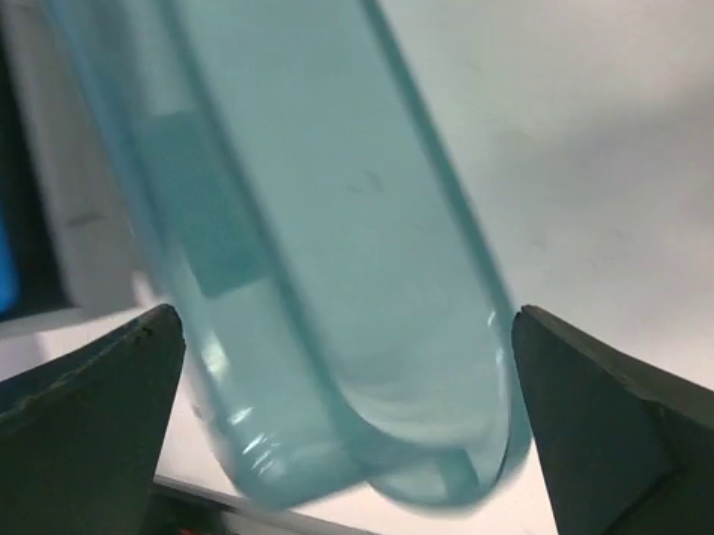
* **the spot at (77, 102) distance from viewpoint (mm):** 409
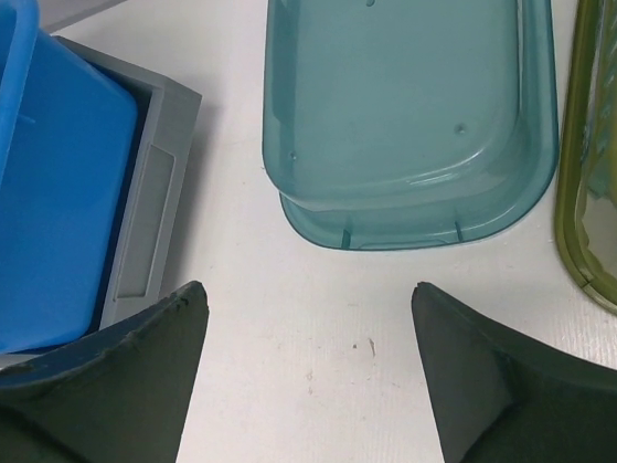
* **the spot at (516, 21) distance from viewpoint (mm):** 295
